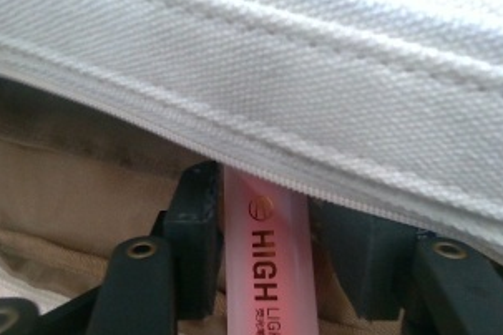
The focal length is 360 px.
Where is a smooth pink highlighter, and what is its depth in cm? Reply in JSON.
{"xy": [273, 327], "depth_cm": 8.0}
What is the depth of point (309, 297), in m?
0.08
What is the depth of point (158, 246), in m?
0.07
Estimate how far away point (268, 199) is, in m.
0.09
